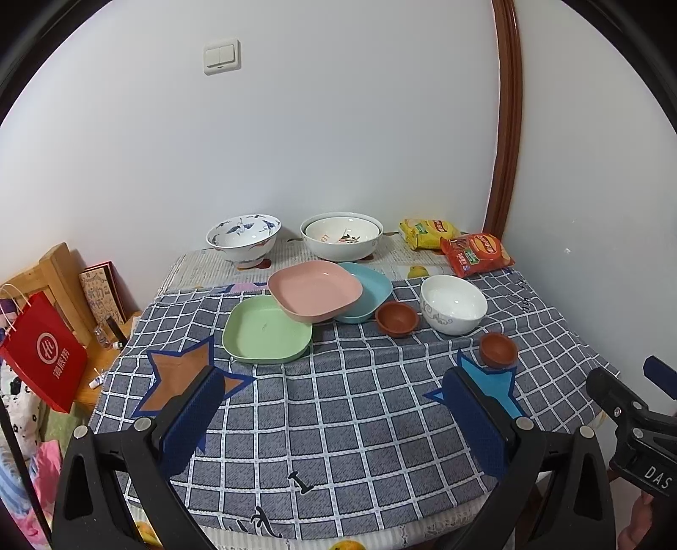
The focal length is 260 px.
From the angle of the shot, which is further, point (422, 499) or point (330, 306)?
point (330, 306)

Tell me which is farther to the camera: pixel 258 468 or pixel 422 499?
pixel 258 468

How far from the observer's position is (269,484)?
0.748 feet

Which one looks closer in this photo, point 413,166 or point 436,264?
point 436,264

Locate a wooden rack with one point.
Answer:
(55, 279)

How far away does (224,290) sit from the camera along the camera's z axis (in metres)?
0.495

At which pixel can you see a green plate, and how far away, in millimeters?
[267, 330], 425 millimeters

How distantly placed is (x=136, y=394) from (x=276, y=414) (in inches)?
8.84

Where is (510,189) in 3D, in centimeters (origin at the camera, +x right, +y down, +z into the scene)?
(56.0, -33.4, 64.3)

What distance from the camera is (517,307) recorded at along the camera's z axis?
43.7 centimetres

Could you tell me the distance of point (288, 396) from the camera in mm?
320

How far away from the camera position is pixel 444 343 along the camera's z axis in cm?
37.5

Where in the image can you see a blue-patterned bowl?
(243, 237)

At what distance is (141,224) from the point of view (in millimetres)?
587

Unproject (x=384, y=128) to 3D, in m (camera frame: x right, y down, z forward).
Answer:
(0.131, -0.430, 0.569)

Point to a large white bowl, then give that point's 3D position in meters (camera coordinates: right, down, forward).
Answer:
[342, 235], at (0.022, -0.156, 0.675)

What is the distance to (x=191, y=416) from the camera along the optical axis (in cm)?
7.4

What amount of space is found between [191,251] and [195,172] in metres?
0.228

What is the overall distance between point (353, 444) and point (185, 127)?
74.5 centimetres

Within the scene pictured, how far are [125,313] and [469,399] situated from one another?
0.981 m

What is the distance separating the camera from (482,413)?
73mm

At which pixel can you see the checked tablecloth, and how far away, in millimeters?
(338, 401), 321 millimeters

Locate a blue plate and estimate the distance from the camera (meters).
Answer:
[370,292], 0.500 meters
